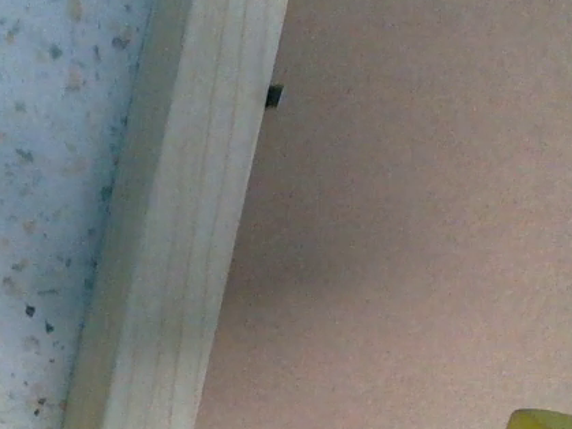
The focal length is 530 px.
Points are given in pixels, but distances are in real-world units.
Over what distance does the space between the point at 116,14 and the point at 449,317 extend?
125mm

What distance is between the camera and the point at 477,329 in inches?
6.82

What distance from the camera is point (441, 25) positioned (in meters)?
0.154

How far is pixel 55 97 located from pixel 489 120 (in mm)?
125

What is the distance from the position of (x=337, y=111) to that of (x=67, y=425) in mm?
95

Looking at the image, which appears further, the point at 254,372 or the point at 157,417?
the point at 254,372

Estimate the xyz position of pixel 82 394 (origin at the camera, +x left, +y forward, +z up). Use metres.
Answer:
(0.041, 0.102, -0.036)

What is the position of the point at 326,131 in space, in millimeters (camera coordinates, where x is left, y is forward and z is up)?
(-10, 134, 20)

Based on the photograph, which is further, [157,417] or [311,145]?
[311,145]

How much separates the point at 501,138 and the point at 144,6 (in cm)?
11.5

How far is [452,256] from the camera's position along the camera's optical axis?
0.537 feet

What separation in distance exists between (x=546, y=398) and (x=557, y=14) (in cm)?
13.0

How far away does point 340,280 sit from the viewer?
140mm

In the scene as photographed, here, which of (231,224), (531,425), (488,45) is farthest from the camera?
(488,45)

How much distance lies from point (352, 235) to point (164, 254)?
0.055m

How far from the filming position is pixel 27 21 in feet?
0.321

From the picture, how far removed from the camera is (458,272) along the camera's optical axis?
0.166 metres

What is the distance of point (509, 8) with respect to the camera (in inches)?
6.62

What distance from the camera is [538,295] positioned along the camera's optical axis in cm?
18.8

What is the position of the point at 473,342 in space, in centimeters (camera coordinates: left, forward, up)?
(-5.9, 17.2, -4.0)

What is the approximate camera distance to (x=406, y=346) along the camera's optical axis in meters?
0.156

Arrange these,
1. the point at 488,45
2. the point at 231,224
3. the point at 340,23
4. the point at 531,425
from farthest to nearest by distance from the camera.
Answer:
1. the point at 488,45
2. the point at 340,23
3. the point at 231,224
4. the point at 531,425

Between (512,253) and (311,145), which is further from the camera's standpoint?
(512,253)
